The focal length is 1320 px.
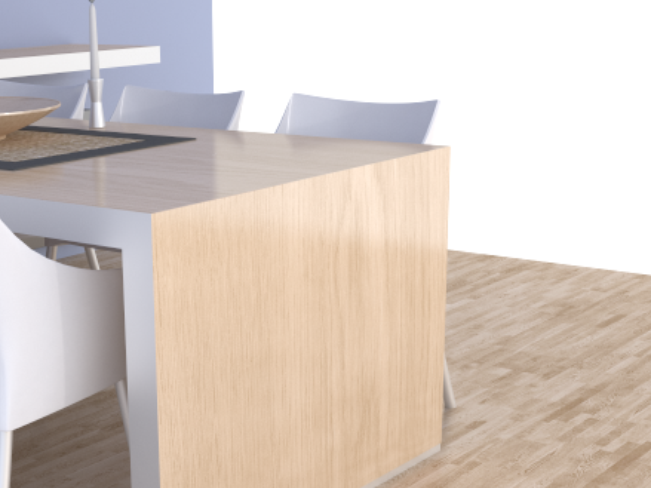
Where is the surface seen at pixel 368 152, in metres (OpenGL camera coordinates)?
(0.09, 0.20, -2.90)

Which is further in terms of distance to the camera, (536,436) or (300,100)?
(300,100)

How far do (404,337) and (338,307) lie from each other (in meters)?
0.29

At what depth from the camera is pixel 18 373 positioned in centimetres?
217

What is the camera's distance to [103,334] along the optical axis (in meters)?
2.33

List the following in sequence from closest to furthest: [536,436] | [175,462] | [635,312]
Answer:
[175,462], [536,436], [635,312]

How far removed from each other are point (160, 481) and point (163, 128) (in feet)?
4.37

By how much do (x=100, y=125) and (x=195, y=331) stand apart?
1.25 m

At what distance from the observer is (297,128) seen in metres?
3.48

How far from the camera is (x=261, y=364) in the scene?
97.6 inches

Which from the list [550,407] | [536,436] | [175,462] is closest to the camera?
[175,462]

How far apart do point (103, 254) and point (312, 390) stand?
2.86 m

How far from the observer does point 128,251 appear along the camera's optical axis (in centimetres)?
221

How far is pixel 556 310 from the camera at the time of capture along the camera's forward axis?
4438 mm

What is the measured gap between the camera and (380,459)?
2.89m

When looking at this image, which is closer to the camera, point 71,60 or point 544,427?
point 544,427

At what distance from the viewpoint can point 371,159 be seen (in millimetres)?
2784

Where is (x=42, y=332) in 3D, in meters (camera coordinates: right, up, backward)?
(-0.48, -0.15, -2.20)

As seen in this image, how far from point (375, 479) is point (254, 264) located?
71 cm

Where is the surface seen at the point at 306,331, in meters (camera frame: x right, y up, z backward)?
(-0.04, -0.17, -2.59)

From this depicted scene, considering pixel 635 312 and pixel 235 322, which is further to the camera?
pixel 635 312

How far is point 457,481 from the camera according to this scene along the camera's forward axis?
2932 mm

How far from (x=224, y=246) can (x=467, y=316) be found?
2.13m
